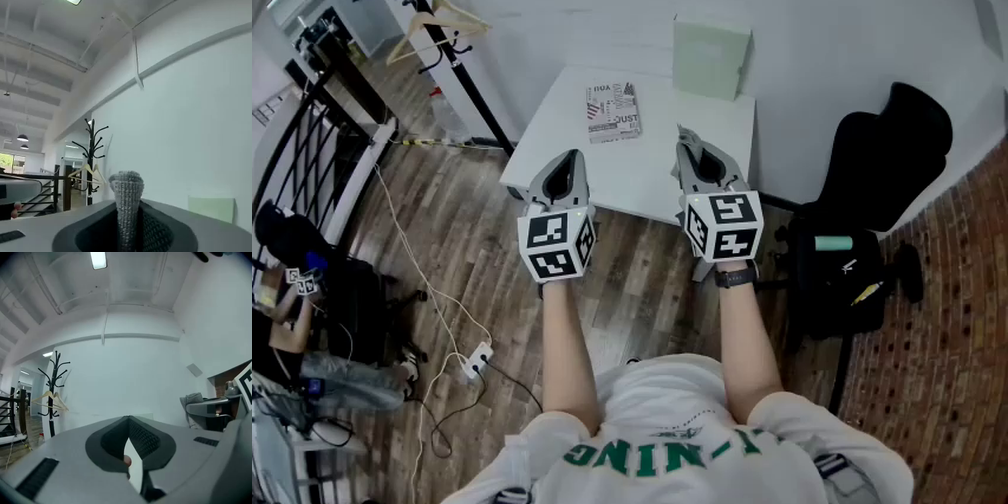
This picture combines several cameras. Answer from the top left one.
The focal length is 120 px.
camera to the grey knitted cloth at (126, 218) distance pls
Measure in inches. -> Roughly 2.9 in from the viewpoint.
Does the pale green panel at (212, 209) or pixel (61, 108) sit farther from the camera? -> Looks like pixel (61, 108).
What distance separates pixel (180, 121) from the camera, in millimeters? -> 779 mm or so.
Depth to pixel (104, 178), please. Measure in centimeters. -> That's 122.6 cm.
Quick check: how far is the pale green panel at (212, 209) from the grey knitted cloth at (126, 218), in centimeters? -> I'd say 68.6 cm.
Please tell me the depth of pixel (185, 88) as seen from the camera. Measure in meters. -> Maybe 0.809 m.
